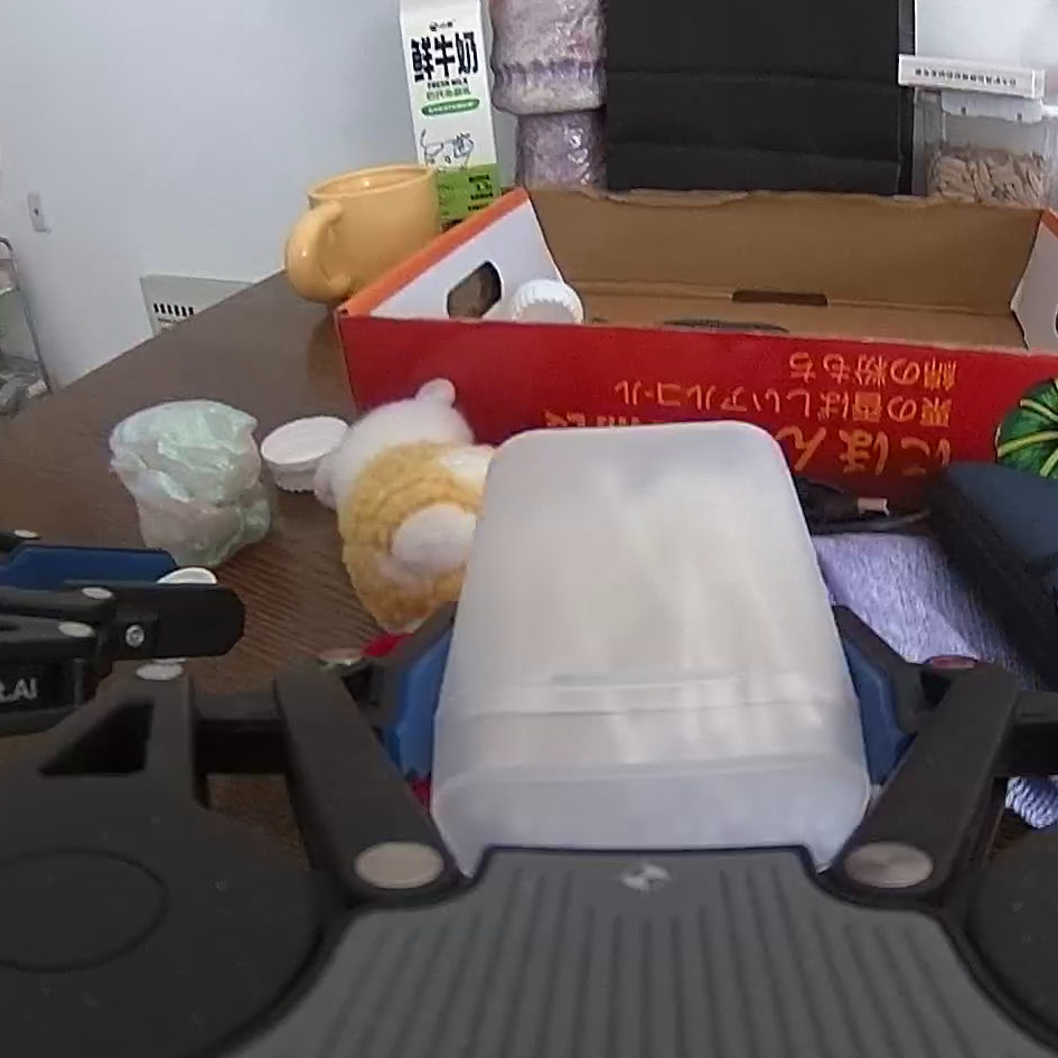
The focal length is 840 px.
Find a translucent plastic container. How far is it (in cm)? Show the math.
Pixel: (647, 602)
Endpoints: (448, 648), (842, 642)
Size in pixels = √((842 - 448)² + (648 - 642)²) = 394 px
Actual size ≈ 5.5 cm
Depth = focal length · actual size / size in pixels = 840 · 5.5 / 394 = 11.7 cm
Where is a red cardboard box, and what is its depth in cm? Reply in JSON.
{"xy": [759, 390], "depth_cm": 29.2}
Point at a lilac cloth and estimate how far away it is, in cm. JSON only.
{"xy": [905, 602], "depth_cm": 23.4}
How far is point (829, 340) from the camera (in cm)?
27.7
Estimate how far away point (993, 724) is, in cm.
7.7
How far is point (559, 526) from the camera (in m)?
0.132
